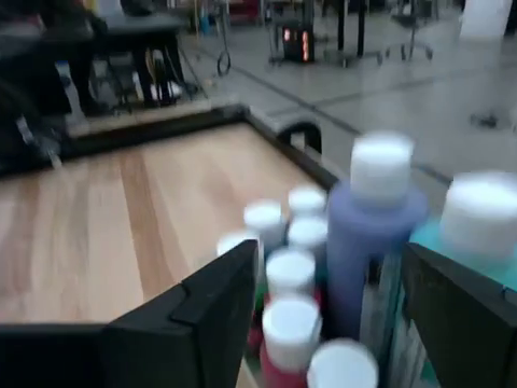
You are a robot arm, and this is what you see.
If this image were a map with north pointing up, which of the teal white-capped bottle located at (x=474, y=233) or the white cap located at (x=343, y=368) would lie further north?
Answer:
the teal white-capped bottle
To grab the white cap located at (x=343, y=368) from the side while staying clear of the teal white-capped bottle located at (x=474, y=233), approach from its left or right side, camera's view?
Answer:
left
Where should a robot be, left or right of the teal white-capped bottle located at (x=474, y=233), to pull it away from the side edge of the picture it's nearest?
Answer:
left
